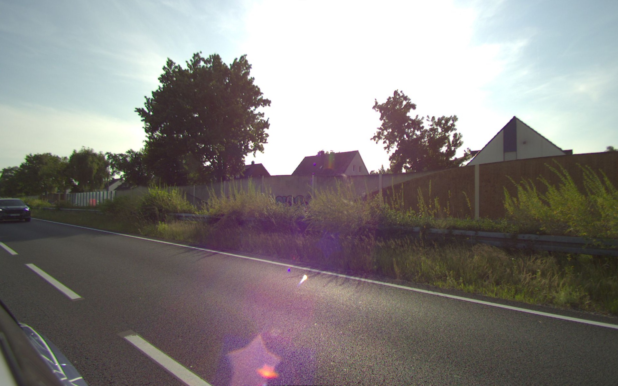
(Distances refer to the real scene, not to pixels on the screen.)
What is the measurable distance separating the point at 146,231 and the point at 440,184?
16.2 m

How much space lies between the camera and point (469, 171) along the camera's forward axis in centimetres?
1848

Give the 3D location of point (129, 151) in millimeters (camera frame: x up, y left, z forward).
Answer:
(7497, 33011, 60603)

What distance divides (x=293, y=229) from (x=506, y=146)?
33.4 m

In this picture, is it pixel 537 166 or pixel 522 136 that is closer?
pixel 537 166

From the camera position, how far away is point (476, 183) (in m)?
18.2

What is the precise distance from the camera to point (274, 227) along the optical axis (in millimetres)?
10847

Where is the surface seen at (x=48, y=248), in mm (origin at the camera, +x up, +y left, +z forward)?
(-1704, 7979, 10021)

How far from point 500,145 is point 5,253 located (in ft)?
131

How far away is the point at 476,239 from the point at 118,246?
34.3ft

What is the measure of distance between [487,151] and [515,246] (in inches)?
1333

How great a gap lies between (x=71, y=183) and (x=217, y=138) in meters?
63.2

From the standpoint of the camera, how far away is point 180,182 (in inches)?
1898

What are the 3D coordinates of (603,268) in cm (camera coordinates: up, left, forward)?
(-120, -486, 521)

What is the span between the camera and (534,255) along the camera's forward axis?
243 inches

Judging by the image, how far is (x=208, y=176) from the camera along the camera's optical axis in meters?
42.5

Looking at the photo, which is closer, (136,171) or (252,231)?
(252,231)

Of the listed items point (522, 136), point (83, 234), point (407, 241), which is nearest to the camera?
point (407, 241)

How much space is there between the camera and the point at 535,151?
108 feet

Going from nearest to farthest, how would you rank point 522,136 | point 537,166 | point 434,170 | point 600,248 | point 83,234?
1. point 600,248
2. point 83,234
3. point 537,166
4. point 434,170
5. point 522,136

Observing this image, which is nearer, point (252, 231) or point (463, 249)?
point (463, 249)

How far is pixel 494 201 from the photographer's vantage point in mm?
17592

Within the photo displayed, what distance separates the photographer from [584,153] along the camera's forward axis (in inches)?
601
